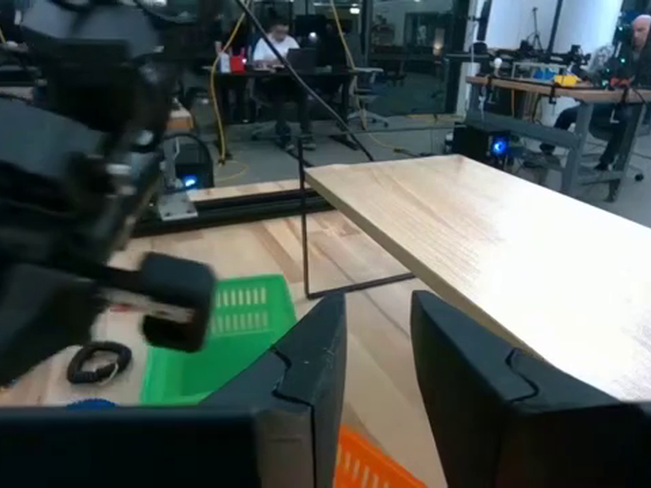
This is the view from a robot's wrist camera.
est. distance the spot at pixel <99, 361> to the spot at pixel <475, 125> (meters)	3.474
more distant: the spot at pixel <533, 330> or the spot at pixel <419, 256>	spot at pixel <419, 256>
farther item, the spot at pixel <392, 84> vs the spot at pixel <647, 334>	spot at pixel <392, 84>
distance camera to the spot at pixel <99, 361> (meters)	0.400
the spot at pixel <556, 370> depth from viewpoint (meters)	0.066
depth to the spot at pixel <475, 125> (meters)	3.415
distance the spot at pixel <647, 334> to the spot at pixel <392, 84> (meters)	4.284
